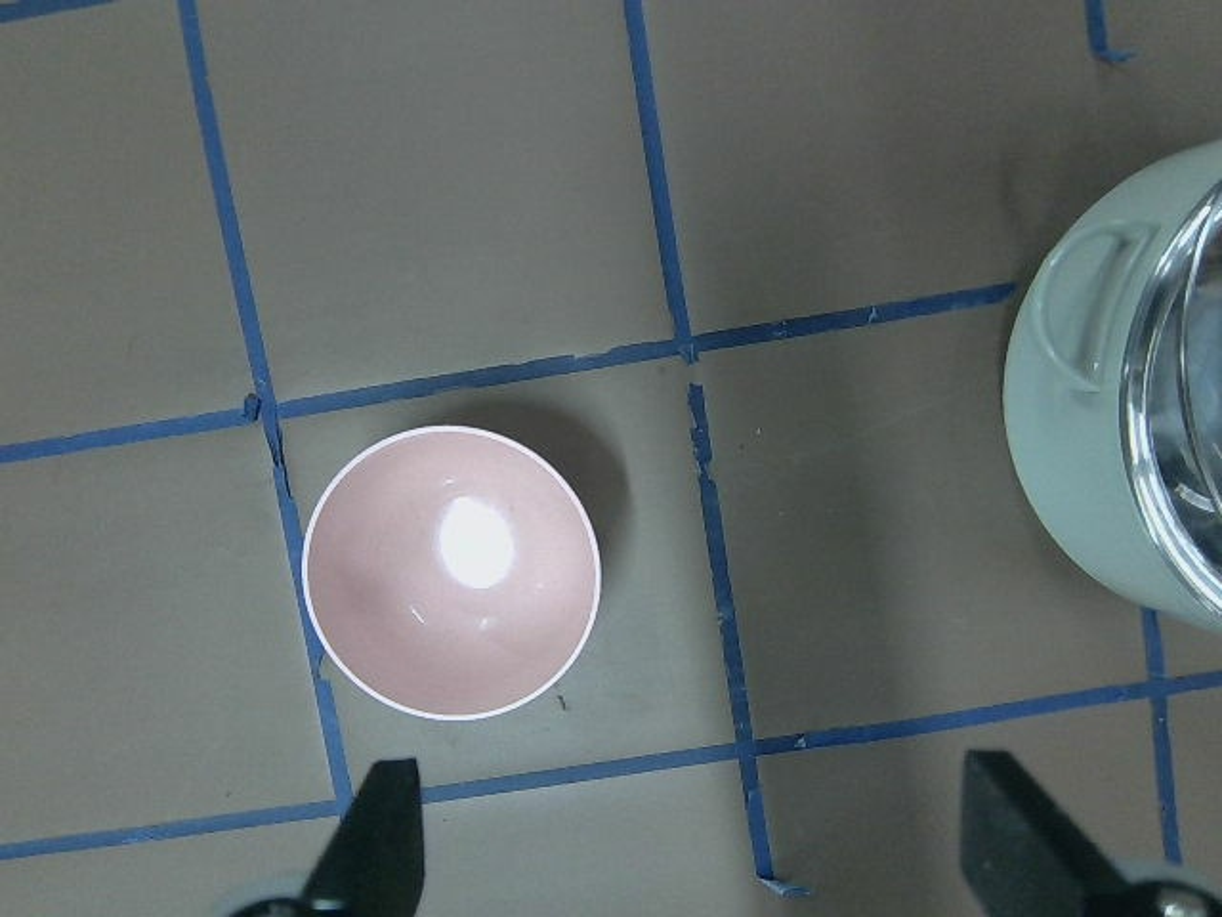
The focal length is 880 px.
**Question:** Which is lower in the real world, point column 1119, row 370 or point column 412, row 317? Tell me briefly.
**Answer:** Point column 412, row 317 is lower.

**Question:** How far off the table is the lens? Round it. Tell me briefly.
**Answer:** The camera is at 50 centimeters.

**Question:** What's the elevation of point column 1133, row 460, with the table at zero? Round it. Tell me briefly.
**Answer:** Its height is 12 centimeters.

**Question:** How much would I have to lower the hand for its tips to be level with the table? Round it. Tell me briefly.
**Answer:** I'd estimate 34 centimeters.

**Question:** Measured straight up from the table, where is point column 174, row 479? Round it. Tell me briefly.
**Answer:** Its height is 0 centimeters.

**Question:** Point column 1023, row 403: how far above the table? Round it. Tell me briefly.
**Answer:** Its height is 3 centimeters.

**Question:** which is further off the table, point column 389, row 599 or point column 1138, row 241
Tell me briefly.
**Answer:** It's point column 1138, row 241.

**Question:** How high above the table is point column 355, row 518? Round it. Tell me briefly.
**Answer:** It's 3 centimeters up.

